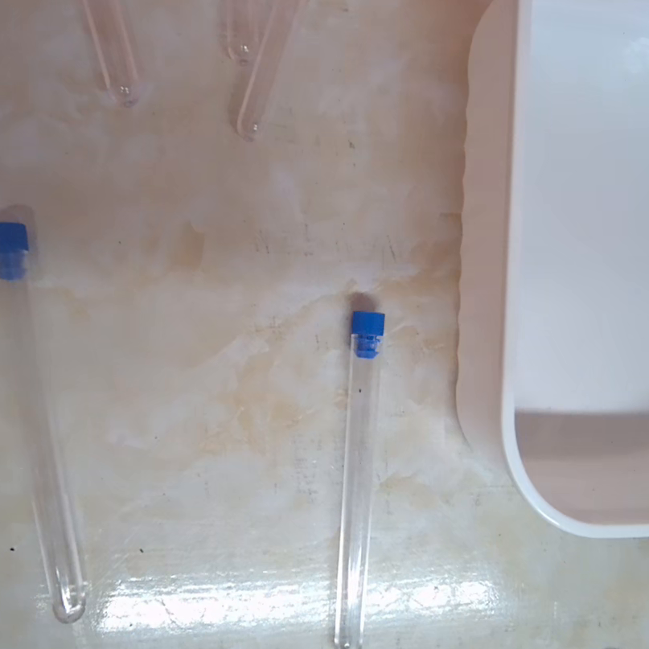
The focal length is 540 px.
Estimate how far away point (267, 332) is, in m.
0.252
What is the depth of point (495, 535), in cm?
28.5
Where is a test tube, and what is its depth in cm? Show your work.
Position in the image: (6, 235)
Edge pixels: (3, 221), (72, 620)
Size in the image = sqrt((72 - 3)^2 + (620 - 221)^2) = 405 px
Actual size ≈ 16.4 cm
Depth = focal length * actual size / size in the image = 540 * 16.4 / 405 = 21.9 cm
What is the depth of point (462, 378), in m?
0.258
